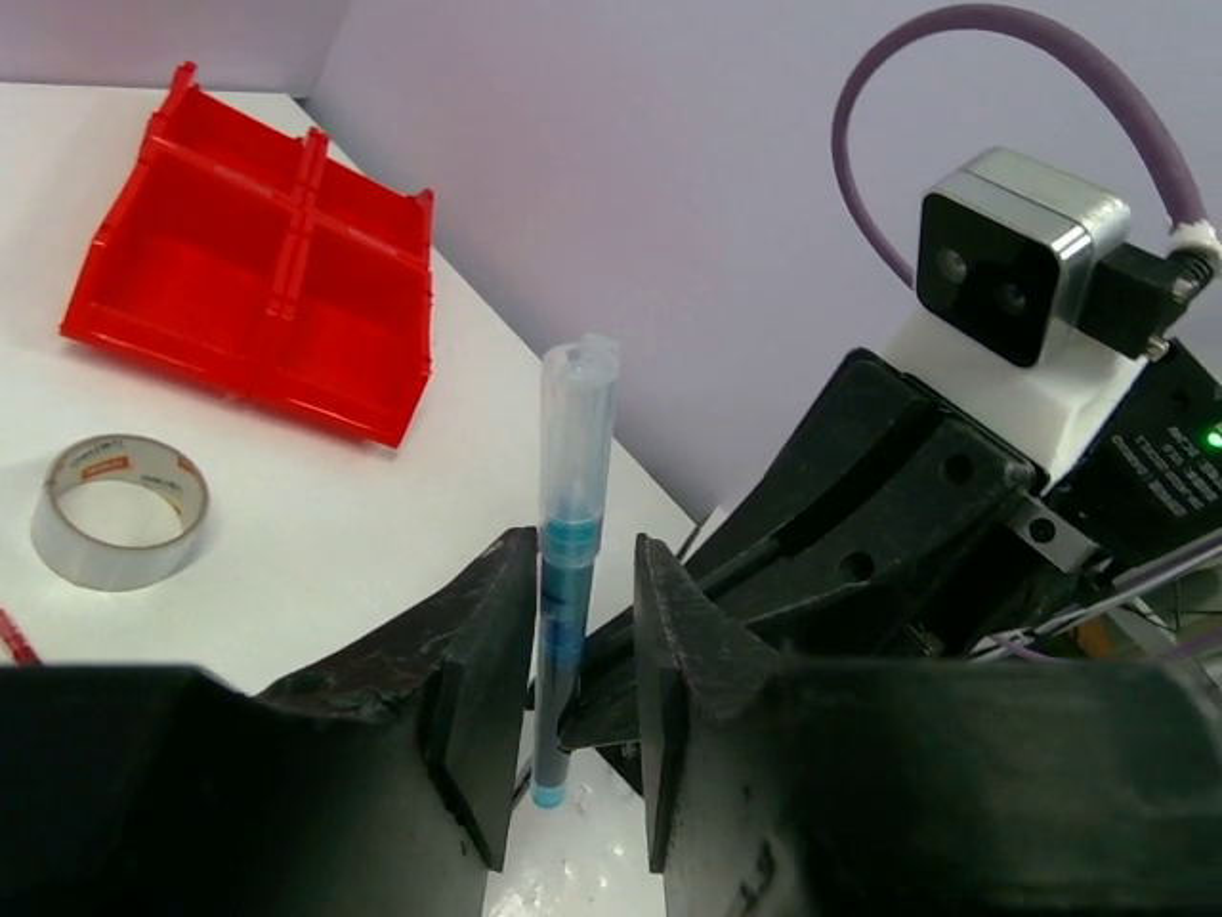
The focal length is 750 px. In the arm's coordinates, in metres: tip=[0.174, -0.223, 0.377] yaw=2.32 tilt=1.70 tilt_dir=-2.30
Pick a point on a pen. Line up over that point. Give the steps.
Pen: at (575, 533)
Where the gripper would land: below the image
Gap right in the image ≈ -0.010 m
Gap up in the image ≈ -0.011 m, ignoring height (the point only appears above the landing spot because of the viewpoint)
Image right, in the arm's axes = (cos(yaw), sin(yaw)) = (cos(2.32), sin(2.32)) = (-0.681, 0.732)
Image up, in the arm's axes = (-sin(yaw), cos(yaw)) = (-0.732, -0.681)
Move = gap right × image right + gap up × image up = -0.010 × (-0.681, 0.732) + (-0.011) × (-0.732, -0.681) = (0.015, 0.000) m
New position = tip + move = (0.174, -0.223) + (0.015, 0.000) = (0.189, -0.223) m
Distance to move = √(0.015² + 0.000²) = 0.015 m
Lined up before moving (within 0.02 m)? 0.015 < 0.02, so yes
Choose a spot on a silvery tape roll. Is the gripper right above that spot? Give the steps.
Silvery tape roll: at (146, 463)
Where the gripper would land: below the image
Gap right in the image ≈ -0.115 m
Gap up in the image ≈ 0.251 m
Image right, in the arm's axes = (cos(yaw), sin(yaw)) = (cos(2.32), sin(2.32)) = (-0.681, 0.732)
Image up, in the arm's axes = (-sin(yaw), cos(yaw)) = (-0.732, -0.681)
Move = gap right × image right + gap up × image up = -0.115 × (-0.681, 0.732) + 0.251 × (-0.732, -0.681) = (-0.105, -0.255) m
New position = tip + move = (0.174, -0.223) + (-0.105, -0.255) = (0.069, -0.478) m
Distance to move = √((-0.105)² + (-0.255)²) = 0.276 m
Lined up (within 0.02 m)? 0.276 ≥ 0.02, so no
